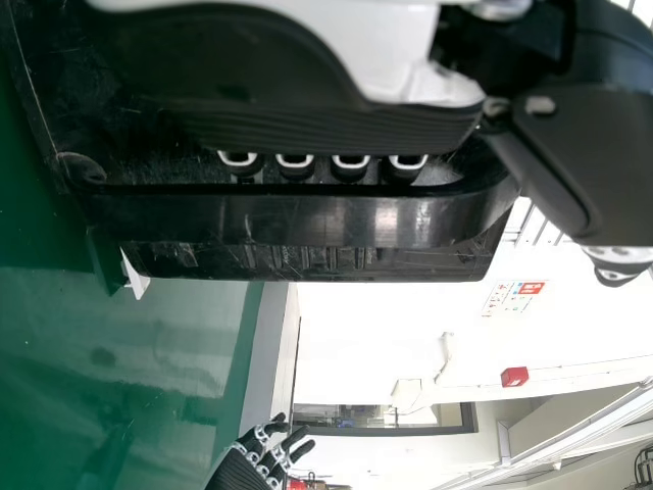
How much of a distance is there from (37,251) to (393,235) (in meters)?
0.188

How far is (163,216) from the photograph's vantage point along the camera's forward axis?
0.149m

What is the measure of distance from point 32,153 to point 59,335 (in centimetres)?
10.7

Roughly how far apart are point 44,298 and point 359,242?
0.181 metres

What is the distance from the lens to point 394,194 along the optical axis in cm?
13.8

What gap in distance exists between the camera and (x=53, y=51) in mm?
132

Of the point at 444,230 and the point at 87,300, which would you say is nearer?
the point at 444,230

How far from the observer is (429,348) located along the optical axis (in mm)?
1158

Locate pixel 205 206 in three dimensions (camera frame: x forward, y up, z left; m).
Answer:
(0.144, 0.010, 0.049)

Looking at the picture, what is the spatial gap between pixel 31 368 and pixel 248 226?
0.514 feet

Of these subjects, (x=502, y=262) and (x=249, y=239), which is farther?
(x=502, y=262)

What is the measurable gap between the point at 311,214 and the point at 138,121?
91 millimetres

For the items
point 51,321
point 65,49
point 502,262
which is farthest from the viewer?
point 502,262

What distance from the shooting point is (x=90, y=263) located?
22.6 cm

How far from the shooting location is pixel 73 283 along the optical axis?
211 mm

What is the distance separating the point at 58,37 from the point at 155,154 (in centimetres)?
7.0

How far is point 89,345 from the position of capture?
225 millimetres

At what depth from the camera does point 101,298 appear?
23.9cm

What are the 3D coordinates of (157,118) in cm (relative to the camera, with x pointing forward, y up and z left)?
(15.7, 5.0, 7.7)

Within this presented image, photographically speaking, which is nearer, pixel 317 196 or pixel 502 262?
pixel 317 196

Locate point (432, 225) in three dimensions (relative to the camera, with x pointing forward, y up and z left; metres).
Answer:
(0.147, 0.003, -0.036)

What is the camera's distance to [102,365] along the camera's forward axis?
23.9cm

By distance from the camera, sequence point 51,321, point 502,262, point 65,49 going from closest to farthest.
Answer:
1. point 65,49
2. point 51,321
3. point 502,262
